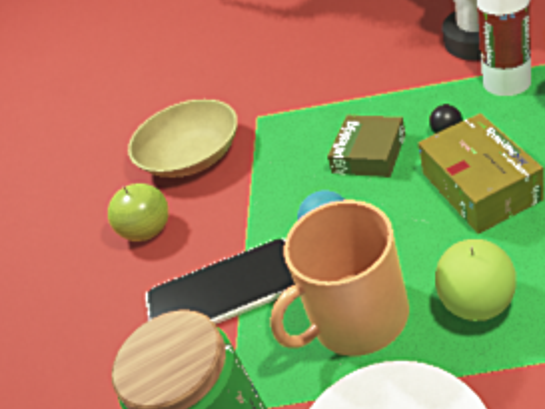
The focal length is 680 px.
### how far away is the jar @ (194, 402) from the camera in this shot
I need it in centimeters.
The jar @ (194, 402) sits about 47.0 cm away.

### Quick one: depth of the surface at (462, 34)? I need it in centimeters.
I'd say 85.1 cm.

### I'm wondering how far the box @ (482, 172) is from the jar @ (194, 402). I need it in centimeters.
Around 35.2 cm, point to point.

